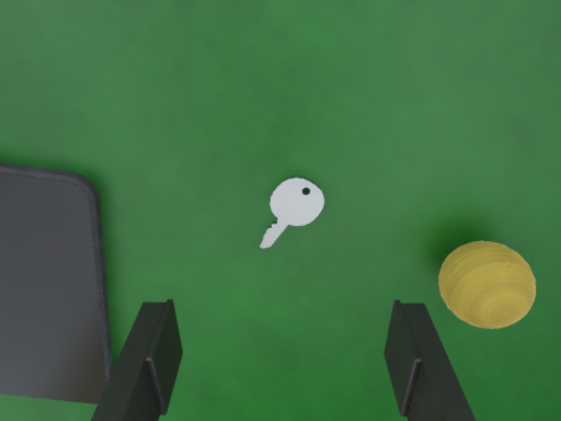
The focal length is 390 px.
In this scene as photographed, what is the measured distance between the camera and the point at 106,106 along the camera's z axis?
163 millimetres

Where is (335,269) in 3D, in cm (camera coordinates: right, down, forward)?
(2.9, 3.1, 20.3)

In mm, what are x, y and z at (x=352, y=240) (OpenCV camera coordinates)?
(36, 15, 194)

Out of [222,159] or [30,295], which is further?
[30,295]

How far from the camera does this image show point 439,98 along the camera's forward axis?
0.16 metres

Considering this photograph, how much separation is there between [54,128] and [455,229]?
190 millimetres

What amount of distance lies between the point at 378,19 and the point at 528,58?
0.06 m

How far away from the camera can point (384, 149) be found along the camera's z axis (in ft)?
0.56

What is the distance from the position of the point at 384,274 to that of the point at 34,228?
17.4 centimetres

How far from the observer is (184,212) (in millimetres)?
187

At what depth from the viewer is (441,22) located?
0.481 feet

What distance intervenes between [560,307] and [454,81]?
146 mm

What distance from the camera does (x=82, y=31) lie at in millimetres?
149

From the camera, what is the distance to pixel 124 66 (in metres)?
0.15

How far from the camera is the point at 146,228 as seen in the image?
0.19 meters

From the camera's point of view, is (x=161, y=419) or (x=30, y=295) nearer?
(x=30, y=295)

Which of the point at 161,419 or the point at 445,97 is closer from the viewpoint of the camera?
the point at 445,97

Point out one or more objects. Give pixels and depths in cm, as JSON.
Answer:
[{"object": "key", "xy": [293, 205], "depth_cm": 18.1}, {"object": "ball", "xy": [487, 284], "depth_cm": 16.3}, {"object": "phone", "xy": [53, 286], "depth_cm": 20.0}]
